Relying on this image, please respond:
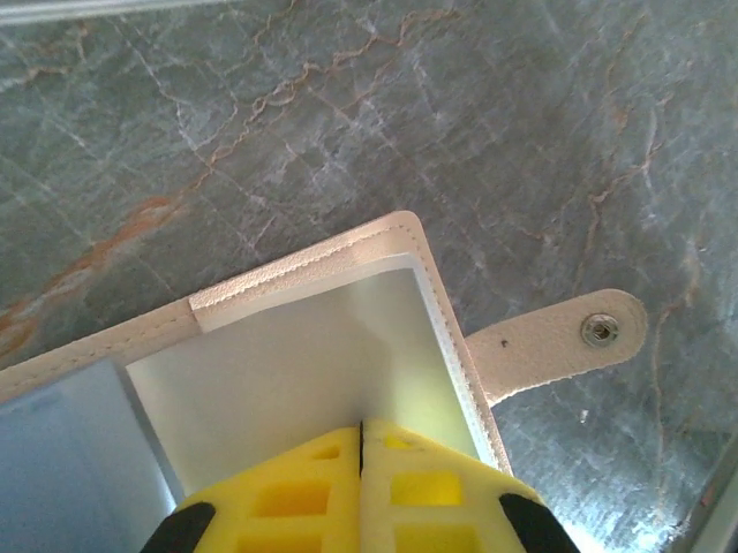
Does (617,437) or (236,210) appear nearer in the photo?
(236,210)

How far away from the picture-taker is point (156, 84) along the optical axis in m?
0.095

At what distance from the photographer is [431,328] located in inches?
4.61

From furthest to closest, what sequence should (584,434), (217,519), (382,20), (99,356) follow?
(584,434), (382,20), (99,356), (217,519)

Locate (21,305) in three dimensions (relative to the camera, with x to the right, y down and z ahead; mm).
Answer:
(-60, 5, 79)

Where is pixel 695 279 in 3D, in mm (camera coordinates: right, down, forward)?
(161, 1, 217)

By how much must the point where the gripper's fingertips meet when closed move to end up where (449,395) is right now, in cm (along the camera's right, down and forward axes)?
(2.1, -0.4, 2.4)

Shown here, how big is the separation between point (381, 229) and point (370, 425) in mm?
48

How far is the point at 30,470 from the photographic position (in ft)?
0.242

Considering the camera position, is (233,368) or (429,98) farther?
(429,98)

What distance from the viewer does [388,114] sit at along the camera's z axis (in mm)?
127

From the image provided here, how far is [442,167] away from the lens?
0.136m

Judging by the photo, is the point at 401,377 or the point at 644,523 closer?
the point at 401,377

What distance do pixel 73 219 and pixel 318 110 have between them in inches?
2.42

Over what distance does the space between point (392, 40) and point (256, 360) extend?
9.7 cm

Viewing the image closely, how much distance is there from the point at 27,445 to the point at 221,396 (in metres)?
0.032

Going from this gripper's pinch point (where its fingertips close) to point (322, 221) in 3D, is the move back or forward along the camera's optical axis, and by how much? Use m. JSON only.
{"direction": "forward", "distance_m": 0.019}

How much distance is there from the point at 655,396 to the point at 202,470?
18.4cm

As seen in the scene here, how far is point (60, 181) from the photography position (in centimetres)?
8.4

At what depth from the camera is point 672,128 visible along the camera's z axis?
8.60 inches

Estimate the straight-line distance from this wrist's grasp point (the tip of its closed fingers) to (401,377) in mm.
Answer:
22

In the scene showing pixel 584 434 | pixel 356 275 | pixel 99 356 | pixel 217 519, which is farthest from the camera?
pixel 584 434

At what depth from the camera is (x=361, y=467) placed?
0.233 feet

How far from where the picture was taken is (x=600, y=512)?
162 mm

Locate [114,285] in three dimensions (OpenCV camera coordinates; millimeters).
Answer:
(-48, 1, 87)

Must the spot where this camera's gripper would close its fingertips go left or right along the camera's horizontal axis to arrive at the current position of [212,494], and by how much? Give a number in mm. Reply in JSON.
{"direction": "left", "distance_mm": 23}
